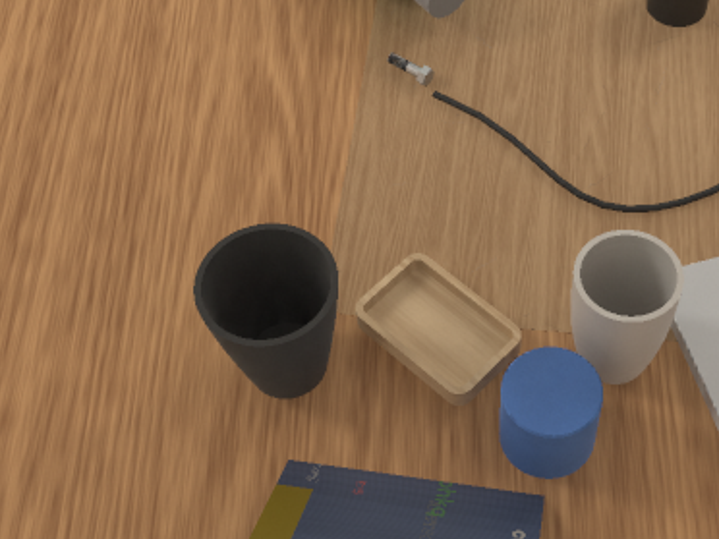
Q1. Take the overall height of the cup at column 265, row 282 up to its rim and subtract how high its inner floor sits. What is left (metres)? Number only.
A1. 0.06

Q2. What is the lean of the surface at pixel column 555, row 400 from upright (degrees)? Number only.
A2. 90

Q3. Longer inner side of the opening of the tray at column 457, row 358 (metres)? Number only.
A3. 0.06

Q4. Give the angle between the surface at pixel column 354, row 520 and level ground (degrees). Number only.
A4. 36

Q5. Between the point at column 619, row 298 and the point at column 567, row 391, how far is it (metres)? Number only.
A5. 0.07

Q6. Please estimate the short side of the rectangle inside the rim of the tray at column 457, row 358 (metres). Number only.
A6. 0.04

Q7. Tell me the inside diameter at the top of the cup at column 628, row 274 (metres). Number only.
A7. 0.04

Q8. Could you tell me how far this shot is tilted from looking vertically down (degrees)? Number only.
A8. 33

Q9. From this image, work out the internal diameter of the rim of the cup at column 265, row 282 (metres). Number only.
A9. 0.05

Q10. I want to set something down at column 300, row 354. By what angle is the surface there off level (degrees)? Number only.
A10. 81

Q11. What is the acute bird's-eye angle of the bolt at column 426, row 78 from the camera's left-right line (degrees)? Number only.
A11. 38

